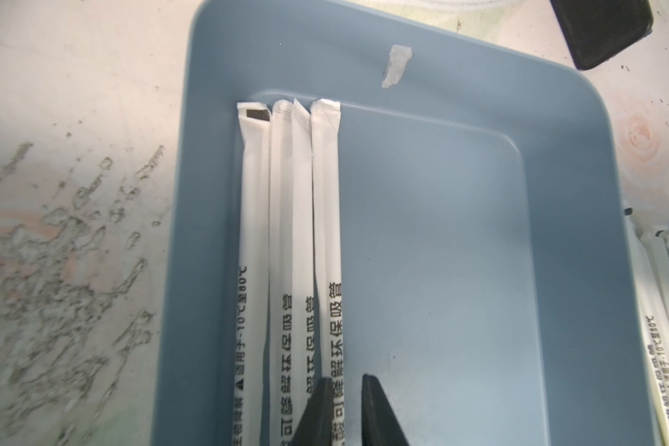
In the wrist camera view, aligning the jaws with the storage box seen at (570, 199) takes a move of 12 cm to the right and 4 cm up.
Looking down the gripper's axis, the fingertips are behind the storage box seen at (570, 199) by 7 cm.
